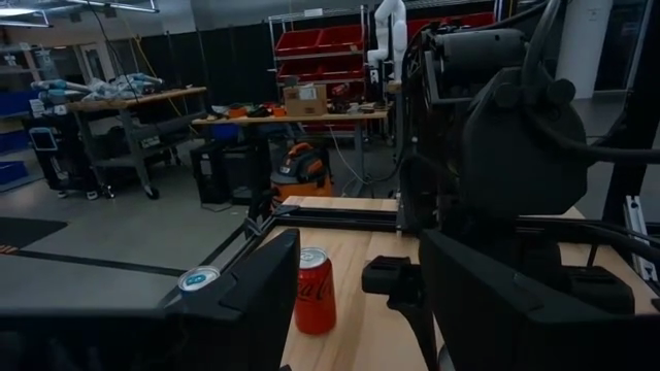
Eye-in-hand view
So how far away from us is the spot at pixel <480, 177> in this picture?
about 0.6 ft
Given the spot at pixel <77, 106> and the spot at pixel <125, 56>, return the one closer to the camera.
the spot at pixel <77, 106>
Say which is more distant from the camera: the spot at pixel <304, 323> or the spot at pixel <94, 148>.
the spot at pixel <94, 148>
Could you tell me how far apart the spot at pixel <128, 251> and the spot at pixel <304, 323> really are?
about 8.0 ft
